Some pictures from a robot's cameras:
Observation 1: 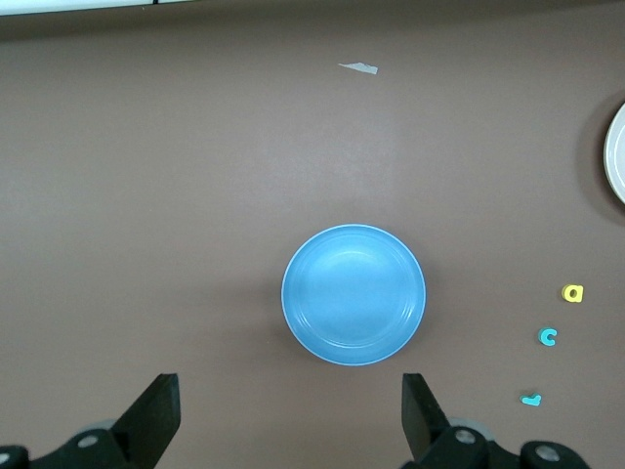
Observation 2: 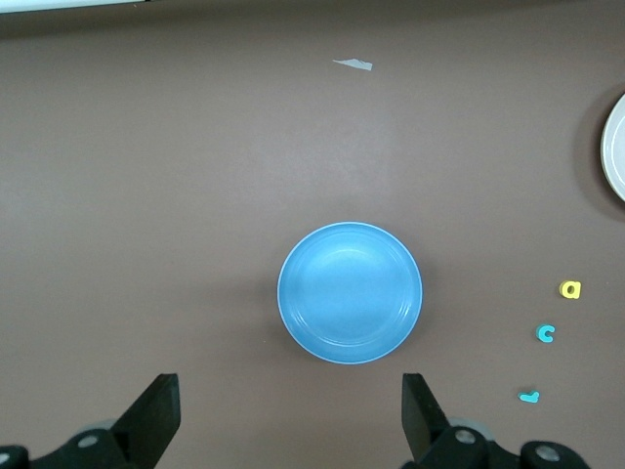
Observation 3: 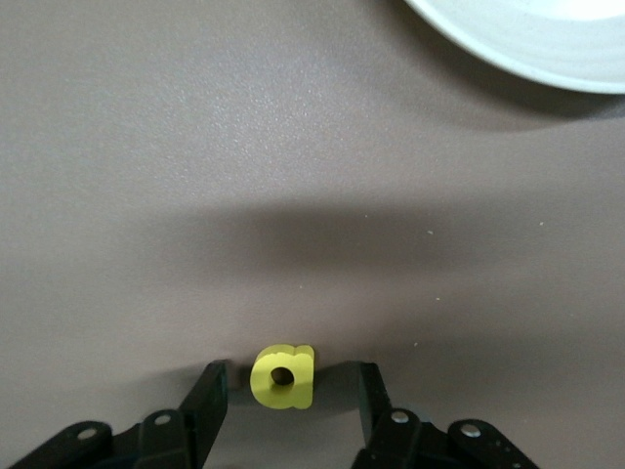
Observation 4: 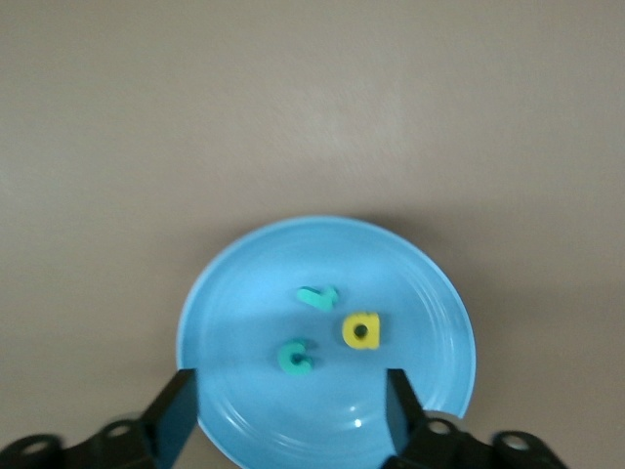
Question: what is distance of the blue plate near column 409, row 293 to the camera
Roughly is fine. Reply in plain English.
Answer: The distance between the lens and the blue plate near column 409, row 293 is 25 cm.

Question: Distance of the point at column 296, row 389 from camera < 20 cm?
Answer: No.

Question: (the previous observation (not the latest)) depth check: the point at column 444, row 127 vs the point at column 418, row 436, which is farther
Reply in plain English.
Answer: Of the two, the point at column 444, row 127 and the point at column 418, row 436, the farther is the point at column 444, row 127.

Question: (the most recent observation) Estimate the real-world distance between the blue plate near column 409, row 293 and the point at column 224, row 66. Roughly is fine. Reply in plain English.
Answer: The blue plate near column 409, row 293 and the point at column 224, row 66 sit about 20 cm from each other.

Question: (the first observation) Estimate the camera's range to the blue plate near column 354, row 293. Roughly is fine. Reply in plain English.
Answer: The blue plate near column 354, row 293 is at a depth of 54 cm.

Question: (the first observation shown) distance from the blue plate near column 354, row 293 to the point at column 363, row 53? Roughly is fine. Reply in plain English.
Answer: A straight line from the blue plate near column 354, row 293 to the point at column 363, row 53 would be 34 cm long.

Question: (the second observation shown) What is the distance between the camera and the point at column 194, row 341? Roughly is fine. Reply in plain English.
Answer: The picture puts the point at column 194, row 341 at a depth of 56 cm.

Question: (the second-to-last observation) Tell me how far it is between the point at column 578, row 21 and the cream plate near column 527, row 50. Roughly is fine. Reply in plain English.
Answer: The direct distance between the point at column 578, row 21 and the cream plate near column 527, row 50 works out to 3 cm.

